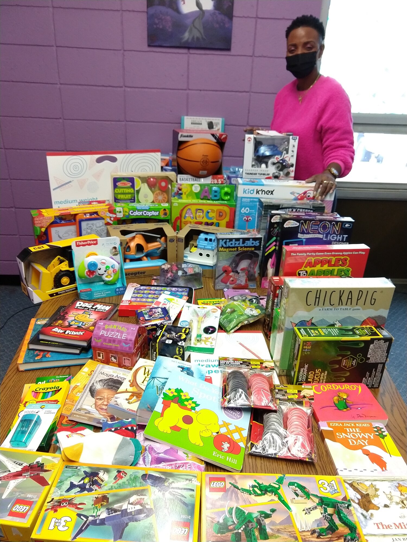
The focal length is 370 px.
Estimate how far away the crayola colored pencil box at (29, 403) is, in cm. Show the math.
Edge pixels: (1, 445), (68, 381)
True size ≈ 24.4 cm
Size in pixels = √((68 − 1)² + (445 − 381)²) = 93 px
Depth = focal length × true size ÷ size in pixels = 370 × 24.4 ÷ 93 = 97.1 cm
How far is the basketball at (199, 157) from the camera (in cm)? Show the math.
Edge pixels: (176, 157), (222, 157)
True size ≈ 23.5 cm
Size in pixels = 222 − 176 = 46 px
Depth = focal length × true size ÷ size in pixels = 370 × 23.5 ÷ 46 = 189.0 cm
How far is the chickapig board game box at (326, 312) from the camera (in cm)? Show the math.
Edge pixels: (277, 325), (384, 325)
True size ≈ 30.5 cm
Size in pixels = 384 − 277 = 107 px
Depth = focal length × true size ÷ size in pixels = 370 × 30.5 ÷ 107 = 105.5 cm
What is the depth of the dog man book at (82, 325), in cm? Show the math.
Edge pixels: (39, 338), (115, 306)
True size ≈ 27.5 cm
Size in pixels = √((115 − 39)² + (338 − 306)²) = 82 px
Depth = focal length × true size ÷ size in pixels = 370 × 27.5 ÷ 82 = 124.1 cm
